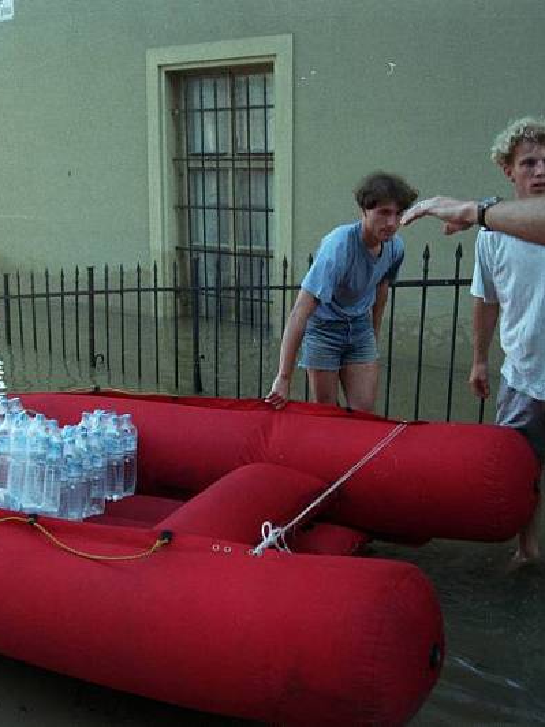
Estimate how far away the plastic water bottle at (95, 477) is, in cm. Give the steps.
Endpoints: (93, 430), (100, 515)
True size ~ 39.6 cm
Size in the image = sqrt((100 - 93)**2 + (515 - 430)**2) = 85 px
Focal length ~ 870 px
Distance = focal length * true size / size in the image = 870 * 39.6 / 85 = 405.3 cm
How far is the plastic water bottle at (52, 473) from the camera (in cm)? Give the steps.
Endpoints: (56, 430), (50, 516)
True size ~ 38.2 cm
Size in the image = sqrt((56 - 50)**2 + (516 - 430)**2) = 86 px
Distance = focal length * true size / size in the image = 870 * 38.2 / 86 = 386.4 cm
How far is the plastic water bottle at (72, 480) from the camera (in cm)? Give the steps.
Endpoints: (76, 450), (73, 520)
True size ~ 31.5 cm
Size in the image = sqrt((76 - 73)**2 + (520 - 450)**2) = 70 px
Distance = focal length * true size / size in the image = 870 * 31.5 / 70 = 391.5 cm
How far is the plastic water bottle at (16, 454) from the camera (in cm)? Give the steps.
Endpoints: (22, 412), (16, 494)
True size ~ 36.8 cm
Size in the image = sqrt((22 - 16)**2 + (494 - 412)**2) = 82 px
Distance = focal length * true size / size in the image = 870 * 36.8 / 82 = 390.4 cm
